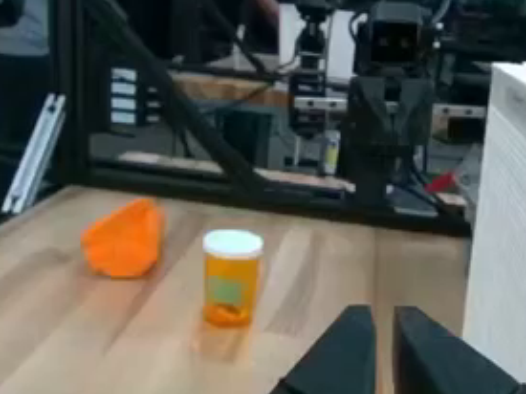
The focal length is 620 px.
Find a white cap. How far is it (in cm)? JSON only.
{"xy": [228, 243], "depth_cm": 47.0}
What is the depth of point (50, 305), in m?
0.48
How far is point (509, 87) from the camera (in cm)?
38.8
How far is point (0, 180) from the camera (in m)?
0.72
